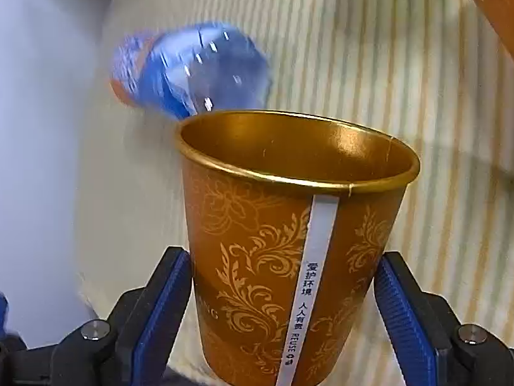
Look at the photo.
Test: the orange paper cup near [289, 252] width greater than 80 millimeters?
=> No.
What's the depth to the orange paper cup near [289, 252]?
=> 3.6 inches.
